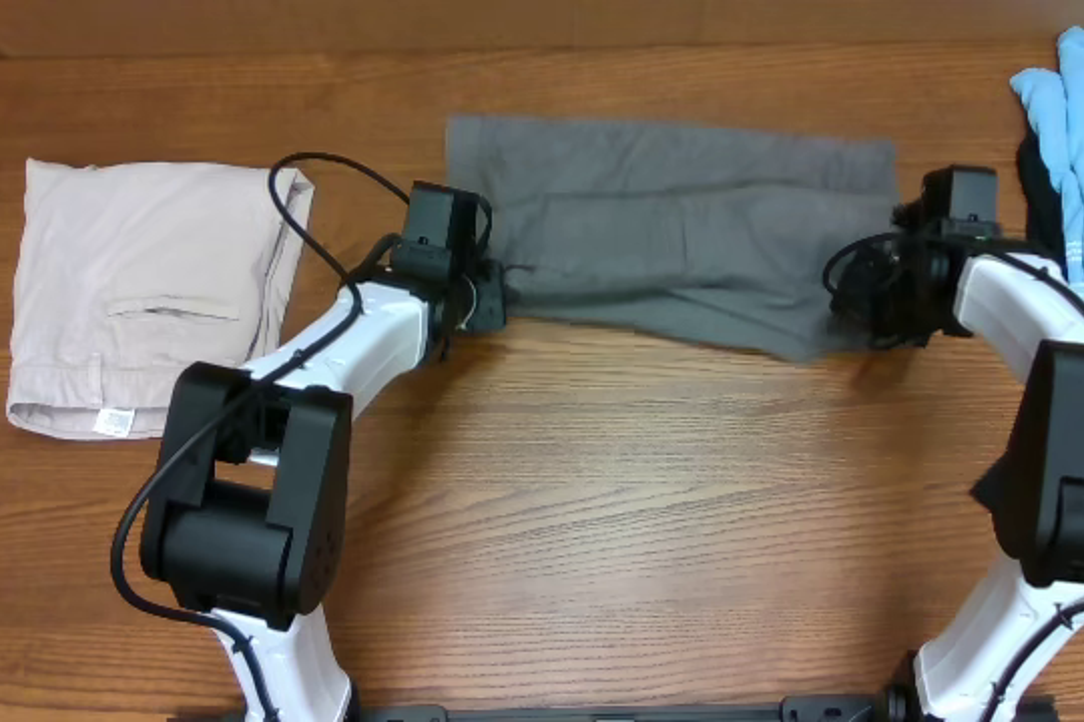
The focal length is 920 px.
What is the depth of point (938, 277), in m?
0.708
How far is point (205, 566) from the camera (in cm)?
48.5
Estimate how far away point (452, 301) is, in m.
0.709
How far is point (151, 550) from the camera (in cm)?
48.6
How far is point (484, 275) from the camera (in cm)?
86.1
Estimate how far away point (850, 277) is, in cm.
86.6
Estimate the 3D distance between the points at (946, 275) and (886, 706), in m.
0.337
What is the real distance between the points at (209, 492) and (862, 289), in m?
0.615
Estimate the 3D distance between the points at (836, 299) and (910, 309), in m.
0.078
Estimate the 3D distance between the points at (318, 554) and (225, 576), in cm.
4.8
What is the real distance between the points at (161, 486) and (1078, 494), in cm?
49.4
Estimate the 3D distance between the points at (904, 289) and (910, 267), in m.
0.031
